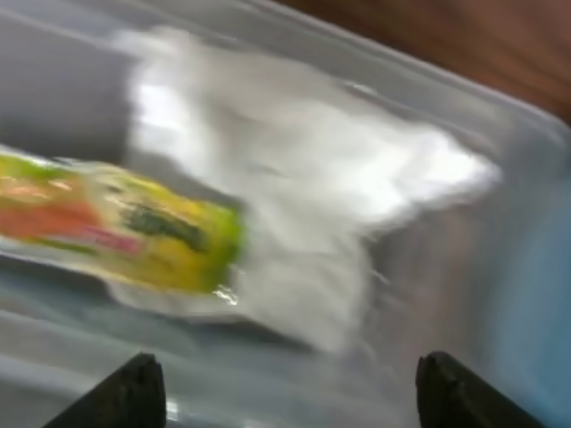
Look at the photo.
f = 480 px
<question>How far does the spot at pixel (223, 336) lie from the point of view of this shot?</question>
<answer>Estimated at 25.1 centimeters.</answer>
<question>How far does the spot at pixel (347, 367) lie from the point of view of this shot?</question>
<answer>Estimated at 26.4 centimeters.</answer>
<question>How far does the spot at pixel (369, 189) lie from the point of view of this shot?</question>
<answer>Estimated at 23.2 centimeters.</answer>
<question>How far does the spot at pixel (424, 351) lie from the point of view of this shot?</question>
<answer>Estimated at 27.0 centimeters.</answer>
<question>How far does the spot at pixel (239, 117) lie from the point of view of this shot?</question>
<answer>Estimated at 22.0 centimeters.</answer>
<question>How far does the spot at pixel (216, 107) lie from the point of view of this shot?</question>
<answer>Estimated at 21.8 centimeters.</answer>
